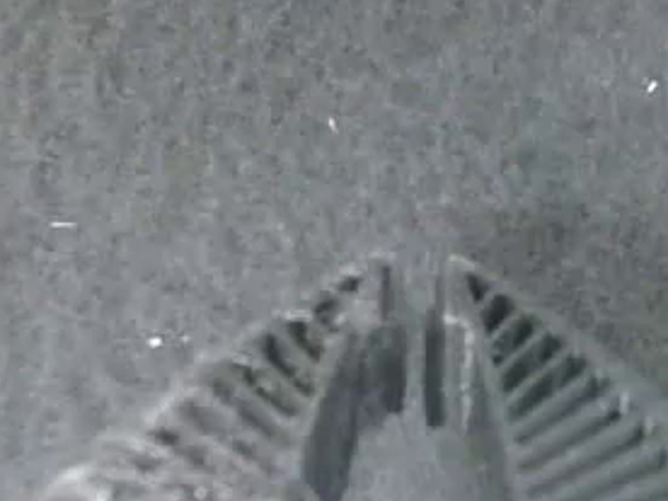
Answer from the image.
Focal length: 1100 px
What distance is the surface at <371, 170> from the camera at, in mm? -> 140 mm
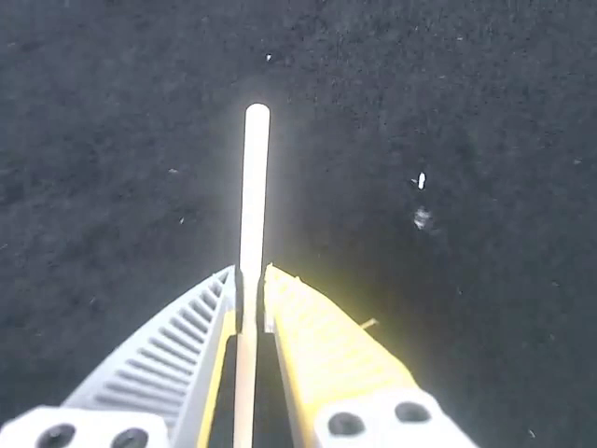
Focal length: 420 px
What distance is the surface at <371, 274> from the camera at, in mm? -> 177 mm
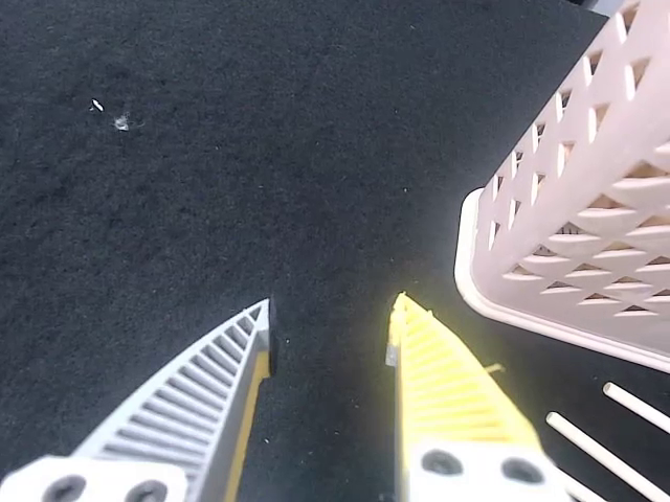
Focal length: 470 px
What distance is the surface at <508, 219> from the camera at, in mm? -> 180 mm
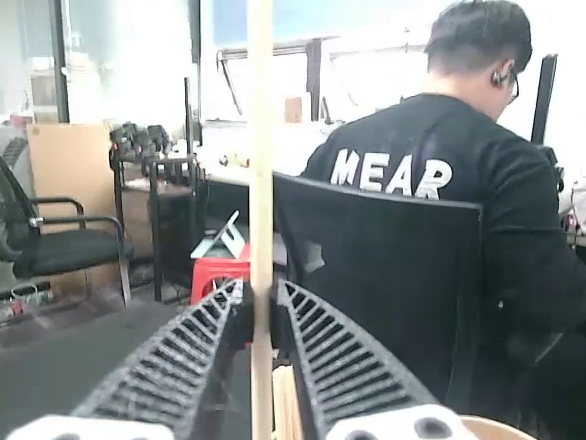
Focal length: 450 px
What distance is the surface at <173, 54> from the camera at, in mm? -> 2423 mm
